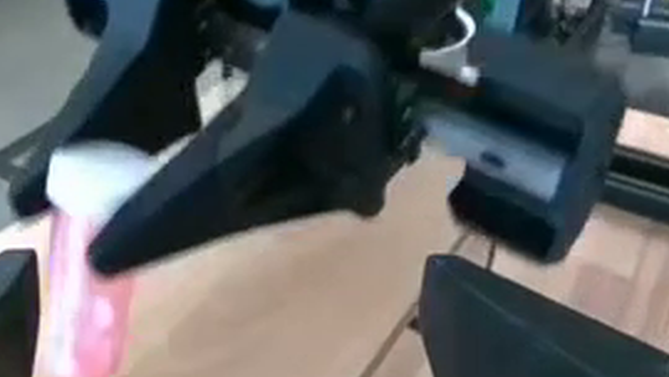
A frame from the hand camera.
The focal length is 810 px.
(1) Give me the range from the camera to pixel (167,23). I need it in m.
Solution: Depth: 0.220 m.
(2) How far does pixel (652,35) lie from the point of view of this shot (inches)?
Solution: Roughly 101.9 in from the viewpoint.
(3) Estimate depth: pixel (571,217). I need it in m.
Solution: About 0.207 m from the camera.
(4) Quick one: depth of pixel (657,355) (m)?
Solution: Roughly 0.086 m from the viewpoint.
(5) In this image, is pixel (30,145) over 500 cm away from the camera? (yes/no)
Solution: no
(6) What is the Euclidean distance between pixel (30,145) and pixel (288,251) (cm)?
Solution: The distance is about 206.2 cm.
